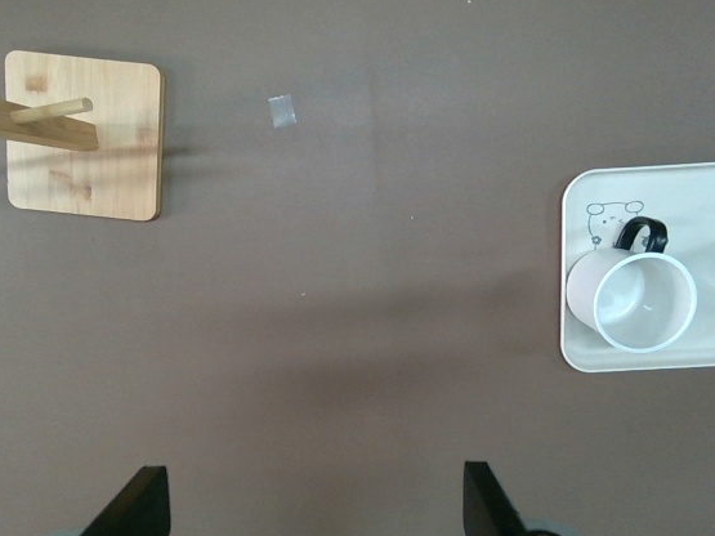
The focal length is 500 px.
Operator: From this vantage point, how far off is the tray seen at <707, 191> in cm? No need to be exact. Digits only.
Robot: 53
Operator: If I'm looking through this camera, how far away is the cup seen at <637, 296> in cm? No need to be exact. Digits only.
Robot: 54
Operator: the camera and the point at <134, 47> more than 100 cm apart?
Robot: No.
Operator: Give an estimate of the distance between the tray seen at <707, 191> and the cup seen at <637, 296>. Report lengths in cm. No need to be exact. Digits only.
Robot: 13
